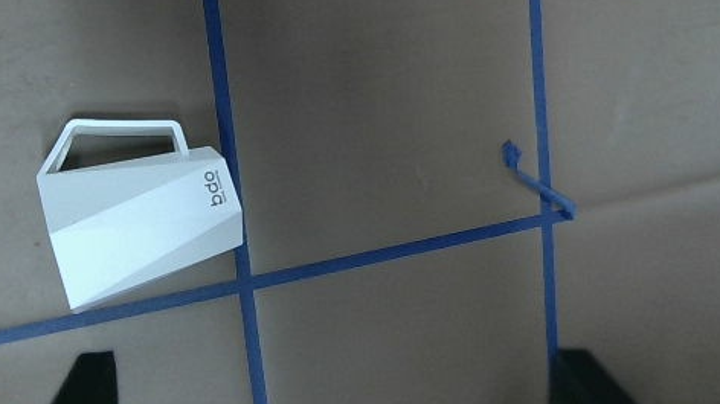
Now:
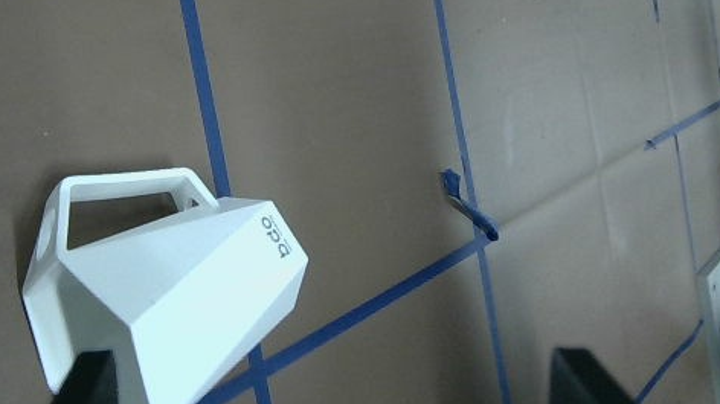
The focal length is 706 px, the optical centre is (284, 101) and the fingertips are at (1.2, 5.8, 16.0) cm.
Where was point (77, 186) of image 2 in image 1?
[78, 127]
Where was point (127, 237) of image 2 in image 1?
[95, 170]
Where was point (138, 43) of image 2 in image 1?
[156, 16]
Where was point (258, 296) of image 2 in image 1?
[177, 232]
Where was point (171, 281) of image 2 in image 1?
[98, 209]
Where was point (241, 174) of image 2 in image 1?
[248, 128]
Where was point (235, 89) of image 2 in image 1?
[250, 55]
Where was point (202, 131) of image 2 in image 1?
[211, 89]
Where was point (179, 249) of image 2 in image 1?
[120, 186]
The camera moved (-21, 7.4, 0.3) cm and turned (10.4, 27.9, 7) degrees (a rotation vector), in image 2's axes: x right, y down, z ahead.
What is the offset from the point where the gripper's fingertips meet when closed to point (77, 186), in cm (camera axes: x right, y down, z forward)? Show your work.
Same point in image 1: (78, 127)
Lens distortion: small
Without the rotation = (78, 127) rotated by (-10.4, -27.9, -7) degrees = (-402, 354)
Parallax in x = -402 − 77 = -479 px
Pixels from centre = -402 − 284 = -686 px
Depth = (focal length × move right − pixels from centre × move ahead) ÷ parallax = (706 × (-21) − (-686) × 0.3) ÷ (-479) = (-14826 − (-205.8)) ÷ (-479) = -14620.2 ÷ (-479) = 30.5 cm
Right of the camera = (x − centre x) × depth ÷ focal length = (77 − 284) × 30.5 ÷ 706 = -8.9 cm
Down from the camera = (y − centre y) × depth ÷ focal length = (186 − 101) × 30.5 ÷ 706 = 3.7 cm
Offset = (right, down, depth) − fingertips = (-8.9, 3.7, 30.5) − (1.2, 5.8, 16.0) = (-10.1, -2.1, 14.5) cm
Would the fingertips close on that exact spot? no
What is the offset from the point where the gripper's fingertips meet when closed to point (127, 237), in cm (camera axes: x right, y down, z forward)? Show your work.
Same point in image 1: (95, 170)
Lens distortion: small
Without the rotation = (95, 170) rotated by (-10.4, -27.9, -7) degrees = (-369, 409)
Parallax in x = -369 − 127 = -496 px
Pixels from centre = -369 − 284 = -653 px
Depth = (focal length × move right − pixels from centre × move ahead) ÷ parallax = (706 × (-21) − (-653) × 0.3) ÷ (-496) = (-14826 − (-195.9)) ÷ (-496) = -14630.1 ÷ (-496) = 29.5 cm
Right of the camera = (x − centre x) × depth ÷ focal length = (127 − 284) × 29.5 ÷ 706 = -6.6 cm
Down from the camera = (y − centre y) × depth ÷ focal length = (237 − 101) × 29.5 ÷ 706 = 5.7 cm
Offset = (right, down, depth) − fingertips = (-6.6, 5.7, 29.5) − (1.2, 5.8, 16.0) = (-7.8, -0.1, 13.5) cm
Would the fingertips close on that exact spot? no
